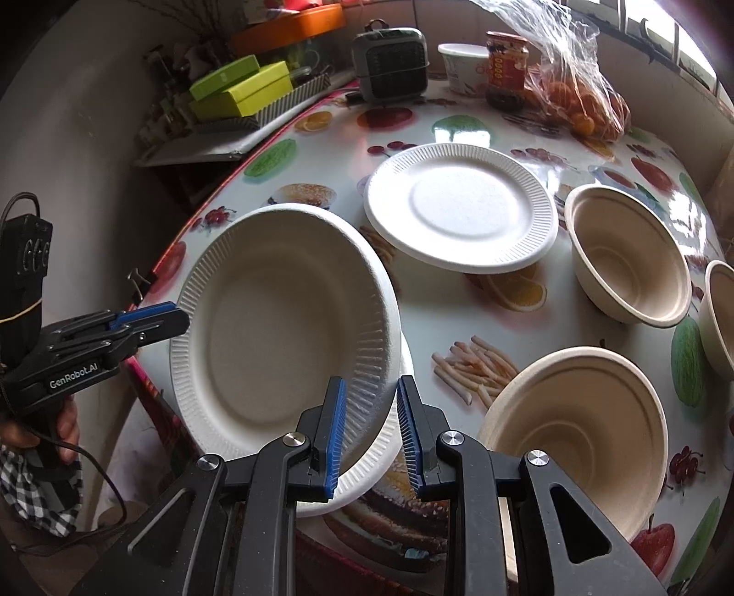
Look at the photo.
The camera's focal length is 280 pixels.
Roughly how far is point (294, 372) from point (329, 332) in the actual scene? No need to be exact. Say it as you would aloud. Thirty-one millimetres
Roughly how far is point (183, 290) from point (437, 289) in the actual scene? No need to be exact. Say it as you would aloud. One hundred eighty-nine millimetres
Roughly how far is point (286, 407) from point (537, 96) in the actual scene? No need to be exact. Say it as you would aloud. Five hundred twenty-five millimetres
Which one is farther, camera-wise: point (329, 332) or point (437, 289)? Point (437, 289)
